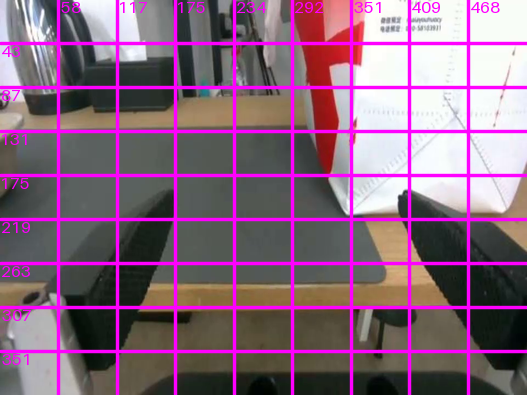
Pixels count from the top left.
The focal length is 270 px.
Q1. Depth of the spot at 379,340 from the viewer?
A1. 117.5 cm

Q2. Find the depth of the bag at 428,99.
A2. 26.3 cm

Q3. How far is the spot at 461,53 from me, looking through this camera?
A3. 25.0 cm

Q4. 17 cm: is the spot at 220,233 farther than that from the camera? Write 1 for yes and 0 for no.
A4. 1

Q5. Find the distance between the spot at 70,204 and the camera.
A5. 34.9 cm

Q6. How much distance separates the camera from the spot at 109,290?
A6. 7.5 cm

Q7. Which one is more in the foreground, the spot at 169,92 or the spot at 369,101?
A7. The spot at 369,101

